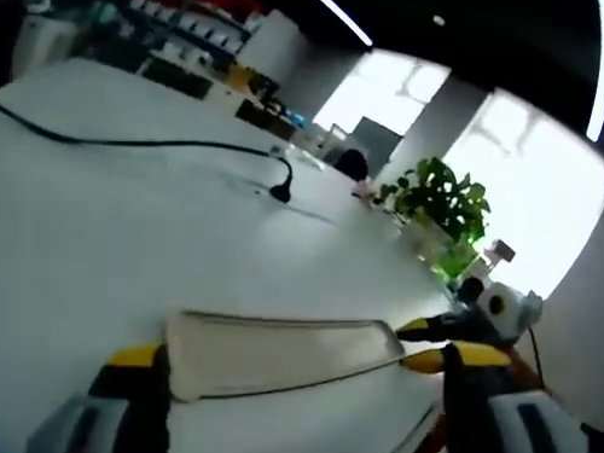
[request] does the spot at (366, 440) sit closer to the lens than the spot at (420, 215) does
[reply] yep
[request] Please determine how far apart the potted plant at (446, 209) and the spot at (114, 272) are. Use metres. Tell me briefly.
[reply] approx 0.93 m
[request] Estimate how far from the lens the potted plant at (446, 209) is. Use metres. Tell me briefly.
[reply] 0.80 m from the camera.
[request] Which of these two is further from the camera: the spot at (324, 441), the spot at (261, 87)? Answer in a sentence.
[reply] The spot at (261, 87) lies farther out.
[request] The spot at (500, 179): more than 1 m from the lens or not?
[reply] yep
